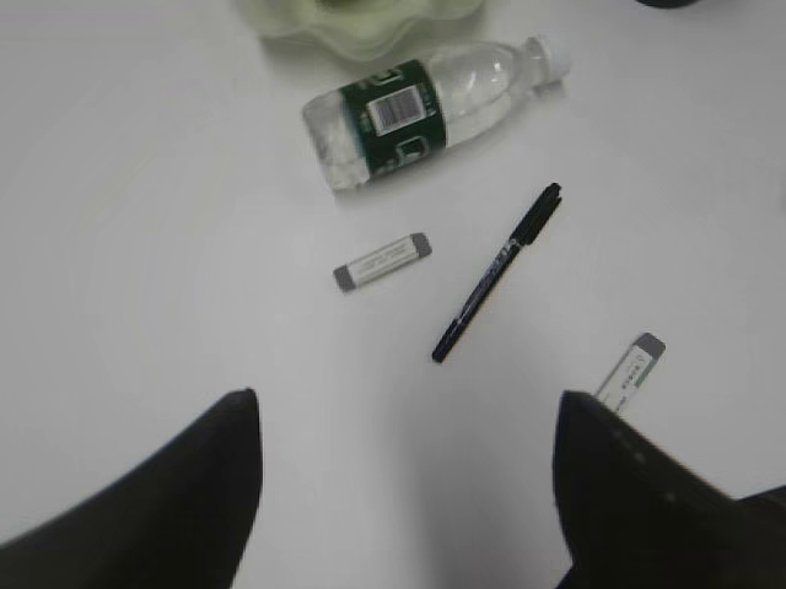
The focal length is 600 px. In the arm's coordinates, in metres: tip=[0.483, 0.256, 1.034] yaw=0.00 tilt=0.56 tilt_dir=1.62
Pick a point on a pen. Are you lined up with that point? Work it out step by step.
Pen: at (547, 203)
Spot straight below the gripper: (411, 408)
Offset right in the picture ~ 0.089 m
Offset up in the picture ~ 0.133 m
Picture right, in the arm's axes = (cos(yaw), sin(yaw)) = (cos(0.00), sin(0.00)) = (1.000, 0.000)
Picture up, in the arm's axes = (-sin(yaw), cos(yaw)) = (0.000, 1.000)
Move = offset right * picture right + offset up * picture up = 0.089 * (1.000, 0.000) + 0.133 * (0.000, 1.000) = (0.089, 0.133) m
Goal = tip + move = (0.483, 0.256) + (0.089, 0.133) = (0.572, 0.389) m
Distance to move = sqrt(0.089**2 + 0.133**2) = 0.160 m
Lined up (within 0.02 m)? 0.160 >= 0.02, so no
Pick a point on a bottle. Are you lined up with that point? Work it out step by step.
Bottle: at (386, 122)
Spot straight below the gripper: (411, 408)
Offset right in the picture ~ -0.015 m
Offset up in the picture ~ 0.169 m
Picture right, in the arm's axes = (cos(yaw), sin(yaw)) = (cos(0.00), sin(0.00)) = (1.000, 0.000)
Picture up, in the arm's axes = (-sin(yaw), cos(yaw)) = (0.000, 1.000)
Move = offset right * picture right + offset up * picture up = -0.015 * (1.000, 0.000) + 0.169 * (0.000, 1.000) = (-0.015, 0.169) m
Goal = tip + move = (0.483, 0.256) + (-0.015, 0.169) = (0.468, 0.425) m
Distance to move = sqrt((-0.015)**2 + 0.169**2) = 0.170 m
Lined up (within 0.02 m)? 0.170 >= 0.02, so no
